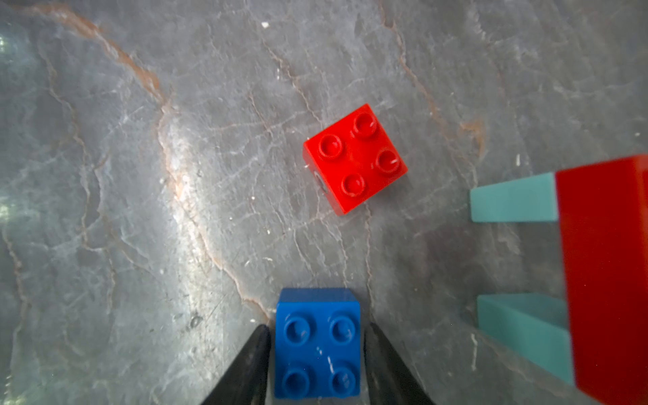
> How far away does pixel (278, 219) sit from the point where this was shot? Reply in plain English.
Pixel (278, 219) sits 10.5 centimeters from the camera.
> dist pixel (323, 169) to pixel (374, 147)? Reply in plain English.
Between pixel (323, 169) and pixel (374, 147), the distance is 2.3 centimeters.
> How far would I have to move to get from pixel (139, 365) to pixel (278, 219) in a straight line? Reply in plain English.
Straight-line distance, pixel (139, 365) to pixel (278, 219): 8.2 centimeters.
